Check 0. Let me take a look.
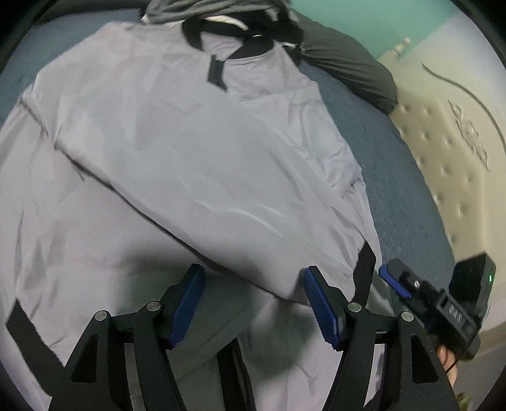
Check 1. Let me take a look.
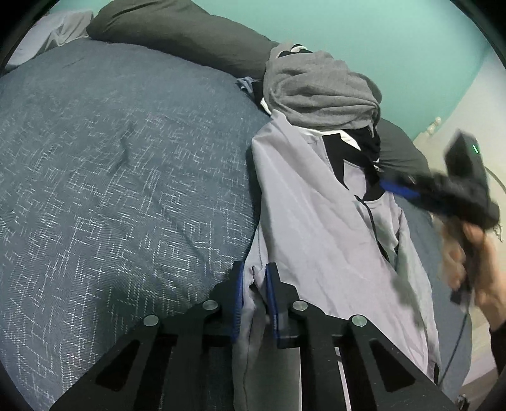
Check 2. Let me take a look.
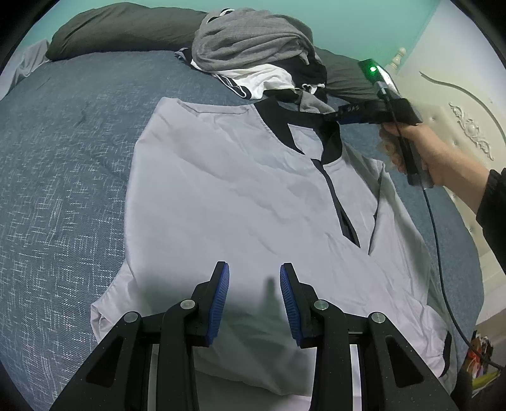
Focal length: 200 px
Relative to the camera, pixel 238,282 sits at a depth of fifteen centimetres.
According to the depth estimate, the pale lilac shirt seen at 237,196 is nineteen centimetres from the camera.
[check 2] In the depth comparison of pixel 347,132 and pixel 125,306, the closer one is pixel 125,306.
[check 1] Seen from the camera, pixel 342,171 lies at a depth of thirty-five centimetres.
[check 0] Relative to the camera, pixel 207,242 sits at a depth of twelve centimetres.
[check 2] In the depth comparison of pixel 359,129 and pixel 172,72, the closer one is pixel 172,72.
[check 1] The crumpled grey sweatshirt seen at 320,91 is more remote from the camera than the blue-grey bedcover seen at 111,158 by twenty-three centimetres.
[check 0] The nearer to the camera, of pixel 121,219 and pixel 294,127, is pixel 121,219.
